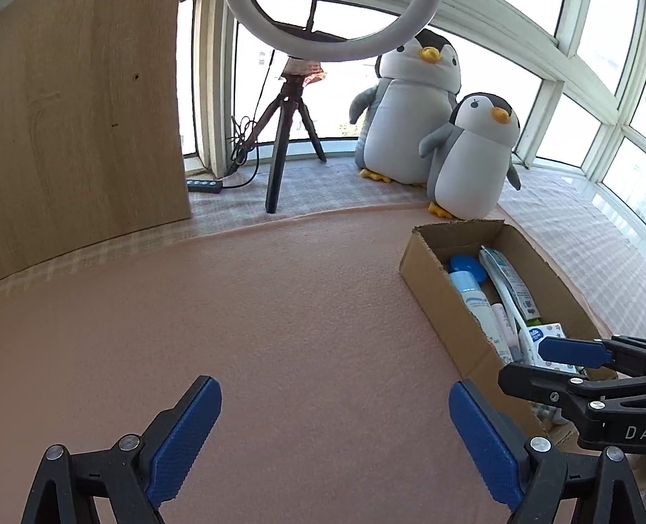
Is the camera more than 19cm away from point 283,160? yes
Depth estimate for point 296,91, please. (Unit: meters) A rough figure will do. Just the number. 0.37
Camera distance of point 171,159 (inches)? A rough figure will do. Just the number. 13
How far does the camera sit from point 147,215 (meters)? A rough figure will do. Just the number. 0.36
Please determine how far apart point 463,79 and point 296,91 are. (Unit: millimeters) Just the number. 457
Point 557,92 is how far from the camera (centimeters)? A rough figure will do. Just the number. 59
